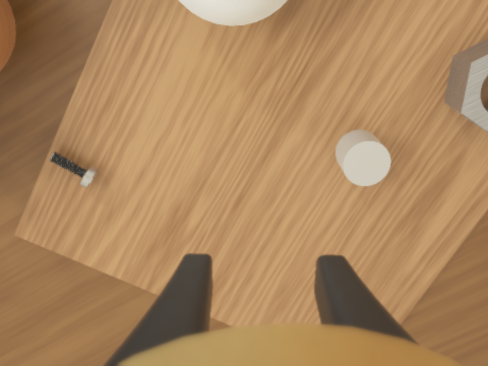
The move that takes the tool tip to the spot at (456, 105), in its own frame, is 9.3cm right, 0.7cm up and 13.0cm forward.
To be in line with the cap, the fingertips should slide 5.1cm right.
The forward offset of the spot at (197, 63) from the gripper's fingertips along the tool axis is 14.2cm.
Relative to the gripper, the bolt is on the left.
